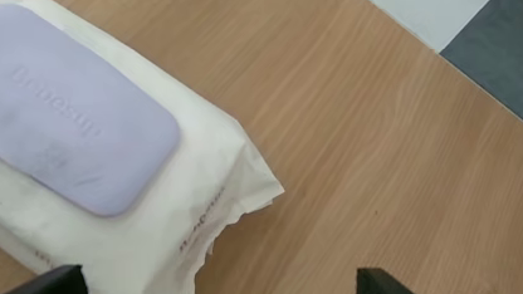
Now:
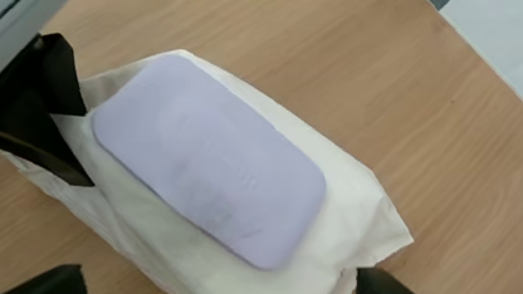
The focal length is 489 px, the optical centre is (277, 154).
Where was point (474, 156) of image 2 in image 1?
[357, 81]
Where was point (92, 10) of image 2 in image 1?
out of view
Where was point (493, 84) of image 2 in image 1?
[365, 9]
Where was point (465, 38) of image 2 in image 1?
out of view
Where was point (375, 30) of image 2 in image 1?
out of view
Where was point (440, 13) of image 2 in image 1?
out of view
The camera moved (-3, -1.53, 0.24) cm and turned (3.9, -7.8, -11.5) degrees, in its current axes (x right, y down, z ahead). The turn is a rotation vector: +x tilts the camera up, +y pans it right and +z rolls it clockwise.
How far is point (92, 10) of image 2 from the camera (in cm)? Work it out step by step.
In image 1: out of view, so can't triangulate
Depth by eye ≈ 33.8 cm
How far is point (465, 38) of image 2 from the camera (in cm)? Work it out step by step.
In image 1: out of view, so can't triangulate
Depth by eye ≈ 43.0 cm
